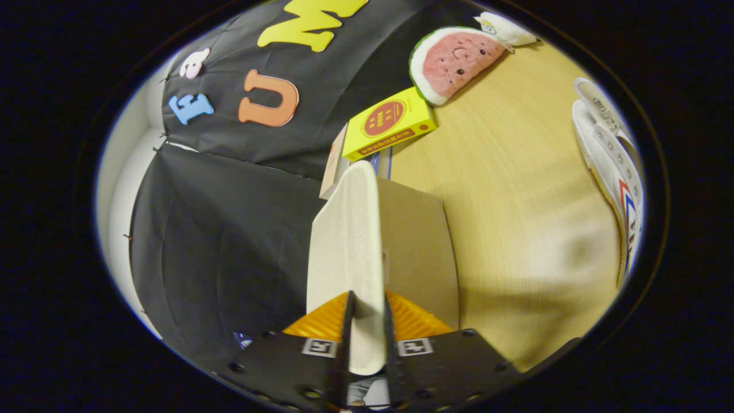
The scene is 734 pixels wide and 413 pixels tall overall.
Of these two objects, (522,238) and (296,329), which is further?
(522,238)

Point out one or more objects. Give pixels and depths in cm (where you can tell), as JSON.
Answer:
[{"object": "wooden table", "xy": [516, 201], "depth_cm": 19.0}, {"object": "watermelon plush", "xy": [453, 60]}, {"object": "small white plush", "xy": [504, 28]}, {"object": "yellow carton", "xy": [390, 121], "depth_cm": 40.2}]

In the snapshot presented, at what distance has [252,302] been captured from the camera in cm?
68.0

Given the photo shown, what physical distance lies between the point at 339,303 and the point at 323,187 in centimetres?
56.5

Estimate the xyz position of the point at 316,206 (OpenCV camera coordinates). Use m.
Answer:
(-0.302, -0.019, 0.962)

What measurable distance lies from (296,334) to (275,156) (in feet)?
3.266

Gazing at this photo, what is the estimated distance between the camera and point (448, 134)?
0.330 m

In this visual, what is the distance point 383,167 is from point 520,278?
1.396 ft

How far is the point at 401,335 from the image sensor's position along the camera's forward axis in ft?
0.247

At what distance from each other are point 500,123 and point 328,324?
1.208 feet

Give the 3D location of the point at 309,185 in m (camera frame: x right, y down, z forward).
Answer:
(-0.347, -0.153, 0.970)

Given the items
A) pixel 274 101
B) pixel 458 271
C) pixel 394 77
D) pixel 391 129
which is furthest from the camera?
pixel 274 101

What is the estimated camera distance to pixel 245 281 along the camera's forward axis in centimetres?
70.0

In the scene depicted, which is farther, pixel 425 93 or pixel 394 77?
pixel 394 77

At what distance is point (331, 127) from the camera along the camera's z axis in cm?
72.2

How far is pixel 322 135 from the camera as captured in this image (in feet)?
2.505

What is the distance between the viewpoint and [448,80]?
257mm

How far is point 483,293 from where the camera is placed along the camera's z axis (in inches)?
7.54
